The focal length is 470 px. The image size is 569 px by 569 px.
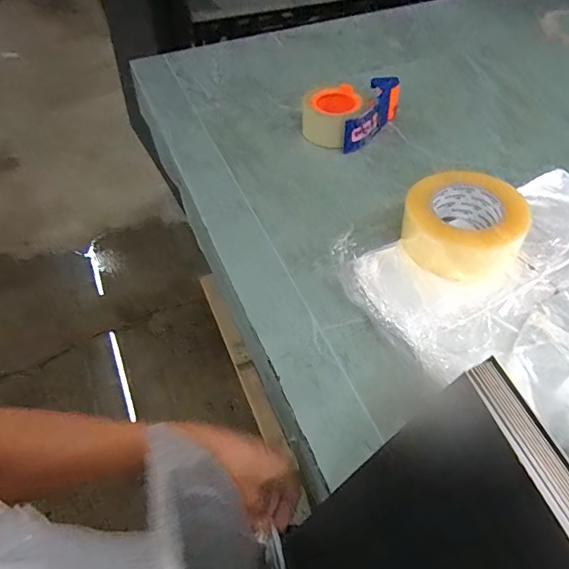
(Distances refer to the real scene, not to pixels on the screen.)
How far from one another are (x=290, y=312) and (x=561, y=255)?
0.318 meters

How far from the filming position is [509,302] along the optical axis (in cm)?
48.3

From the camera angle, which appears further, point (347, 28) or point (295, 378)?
point (347, 28)

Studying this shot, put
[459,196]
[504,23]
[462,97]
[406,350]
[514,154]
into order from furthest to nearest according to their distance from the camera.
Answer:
[504,23] > [462,97] > [514,154] > [459,196] > [406,350]

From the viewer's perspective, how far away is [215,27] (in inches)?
59.53

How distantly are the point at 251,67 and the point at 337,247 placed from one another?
0.586 metres

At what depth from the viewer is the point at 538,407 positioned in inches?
16.08

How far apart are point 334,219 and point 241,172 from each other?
0.542ft

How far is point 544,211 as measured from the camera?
0.567 m

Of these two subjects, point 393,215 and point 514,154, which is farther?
point 514,154

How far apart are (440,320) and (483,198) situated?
170 mm

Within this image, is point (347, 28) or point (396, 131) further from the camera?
point (347, 28)

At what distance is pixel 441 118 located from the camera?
75.5 centimetres

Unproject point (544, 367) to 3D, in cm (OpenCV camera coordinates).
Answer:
(23.5, 7.5, 41.3)

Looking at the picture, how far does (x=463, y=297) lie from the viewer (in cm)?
49.5

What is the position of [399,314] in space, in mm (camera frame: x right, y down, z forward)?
(119, 31, 479)

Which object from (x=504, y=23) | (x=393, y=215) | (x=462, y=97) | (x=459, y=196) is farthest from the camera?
(x=504, y=23)

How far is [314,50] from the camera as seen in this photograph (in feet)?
3.268

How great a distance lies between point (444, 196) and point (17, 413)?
18.71 inches

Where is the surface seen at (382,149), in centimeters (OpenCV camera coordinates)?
(15.5, -21.3, 72.4)

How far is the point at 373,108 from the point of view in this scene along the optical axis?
0.699 m

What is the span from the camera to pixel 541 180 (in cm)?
59.4

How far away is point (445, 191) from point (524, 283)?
5.27 inches
